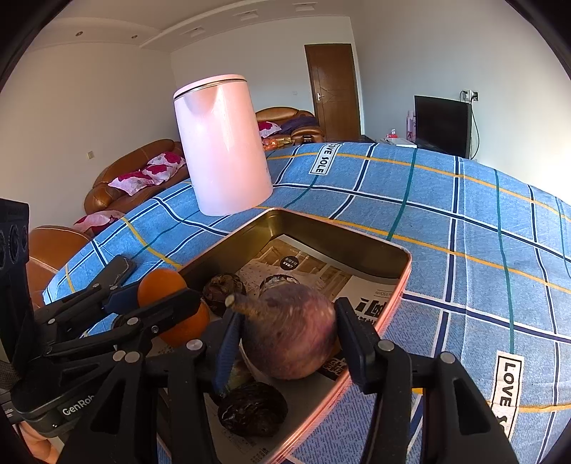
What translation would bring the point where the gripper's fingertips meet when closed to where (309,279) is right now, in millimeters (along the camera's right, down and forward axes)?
(18, -6, 71)

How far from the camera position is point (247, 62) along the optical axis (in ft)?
9.620

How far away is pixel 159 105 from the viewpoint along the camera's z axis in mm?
2791

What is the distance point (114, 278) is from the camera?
231 mm

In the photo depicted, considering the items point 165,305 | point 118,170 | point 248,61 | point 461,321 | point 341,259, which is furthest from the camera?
point 248,61

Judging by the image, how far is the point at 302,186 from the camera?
14.36 inches

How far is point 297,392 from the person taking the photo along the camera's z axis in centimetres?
11.9

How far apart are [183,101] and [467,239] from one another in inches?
16.35

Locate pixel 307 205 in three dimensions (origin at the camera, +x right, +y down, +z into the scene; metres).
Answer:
(0.028, -0.059, 0.314)

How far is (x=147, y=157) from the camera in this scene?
7.627 feet

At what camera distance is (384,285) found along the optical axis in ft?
0.570

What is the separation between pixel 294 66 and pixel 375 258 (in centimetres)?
435.6

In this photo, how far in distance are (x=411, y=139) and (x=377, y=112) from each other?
147.7cm

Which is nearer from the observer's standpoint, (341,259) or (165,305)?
(165,305)

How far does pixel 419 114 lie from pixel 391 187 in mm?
1874

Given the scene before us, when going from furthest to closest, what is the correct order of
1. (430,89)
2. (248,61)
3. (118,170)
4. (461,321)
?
1. (248,61)
2. (118,170)
3. (430,89)
4. (461,321)

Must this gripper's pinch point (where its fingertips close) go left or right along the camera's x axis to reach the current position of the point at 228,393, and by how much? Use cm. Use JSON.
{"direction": "left", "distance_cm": 3.4}

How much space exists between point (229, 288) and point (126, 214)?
0.326 metres

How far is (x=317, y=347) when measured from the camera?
8.7cm

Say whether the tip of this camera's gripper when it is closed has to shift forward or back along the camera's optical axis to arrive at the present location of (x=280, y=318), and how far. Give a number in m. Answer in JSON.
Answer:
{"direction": "back", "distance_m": 0.042}

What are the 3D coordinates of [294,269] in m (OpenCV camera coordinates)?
(0.006, 0.023, 0.213)

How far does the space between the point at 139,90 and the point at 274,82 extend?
2.408m

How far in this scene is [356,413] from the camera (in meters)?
0.102

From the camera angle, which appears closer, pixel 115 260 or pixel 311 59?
pixel 115 260

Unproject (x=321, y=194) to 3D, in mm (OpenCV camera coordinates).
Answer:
(51, -79, 333)

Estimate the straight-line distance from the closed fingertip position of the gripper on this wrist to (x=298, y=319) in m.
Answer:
0.043
